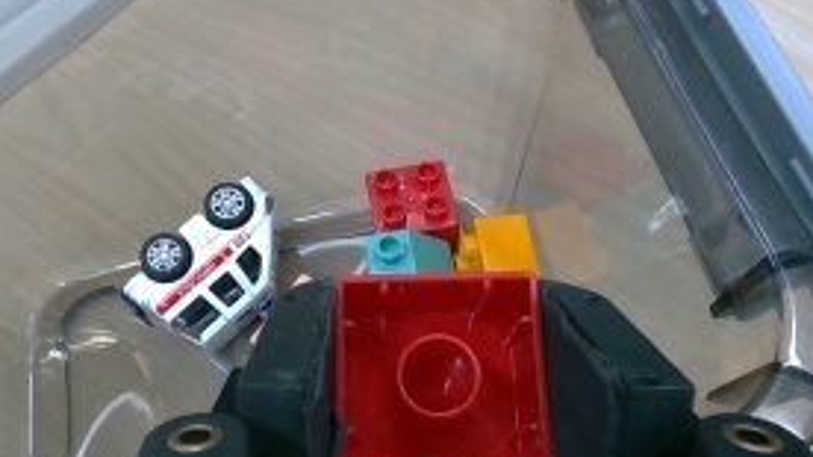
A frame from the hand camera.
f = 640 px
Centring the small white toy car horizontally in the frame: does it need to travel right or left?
right
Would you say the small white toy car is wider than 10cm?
no
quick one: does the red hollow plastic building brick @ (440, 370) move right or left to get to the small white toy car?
left
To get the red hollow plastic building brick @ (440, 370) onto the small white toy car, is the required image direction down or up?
up
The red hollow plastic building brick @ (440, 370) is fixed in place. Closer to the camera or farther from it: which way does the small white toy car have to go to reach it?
closer
